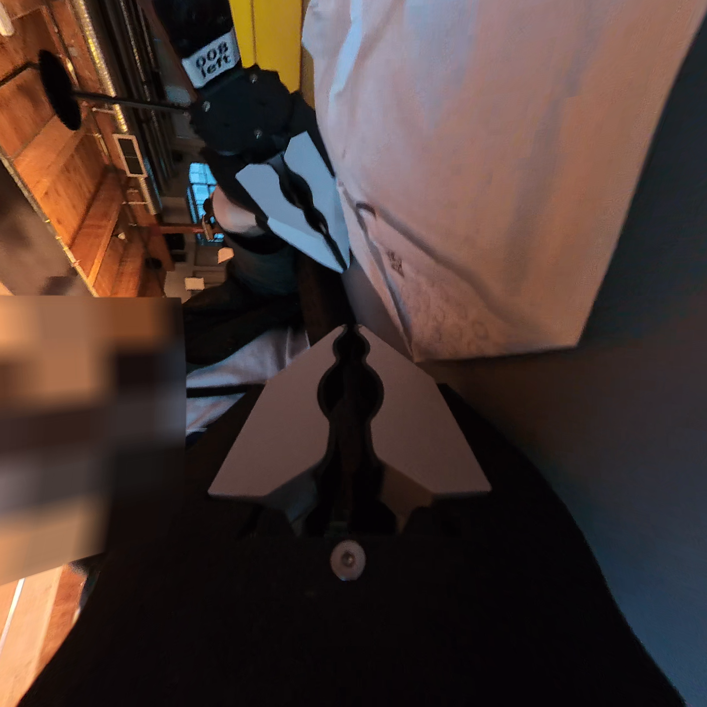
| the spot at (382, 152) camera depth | 9.1 centimeters |
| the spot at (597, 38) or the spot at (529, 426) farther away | the spot at (529, 426) |
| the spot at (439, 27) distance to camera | 6.1 centimeters |
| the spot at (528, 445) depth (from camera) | 8.5 centimeters |
